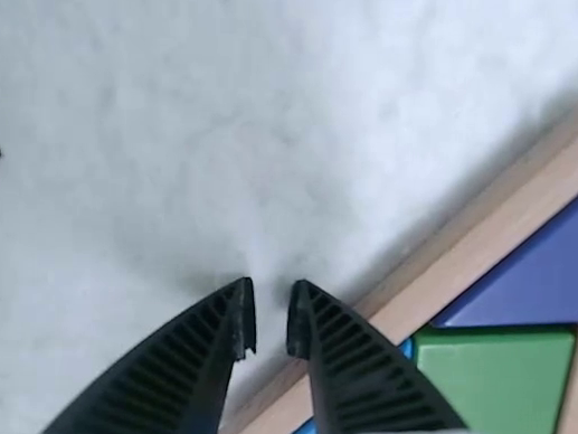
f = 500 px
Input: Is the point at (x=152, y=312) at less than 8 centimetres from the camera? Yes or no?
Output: No.
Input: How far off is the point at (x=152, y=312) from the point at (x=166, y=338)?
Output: Approx. 2.9 centimetres.
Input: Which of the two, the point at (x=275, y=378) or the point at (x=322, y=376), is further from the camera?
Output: The point at (x=275, y=378).
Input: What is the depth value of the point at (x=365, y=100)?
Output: Approx. 11.0 centimetres.
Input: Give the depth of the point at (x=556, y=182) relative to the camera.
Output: Approx. 10.3 centimetres.
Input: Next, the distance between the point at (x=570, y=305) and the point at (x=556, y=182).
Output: Approx. 2.8 centimetres.
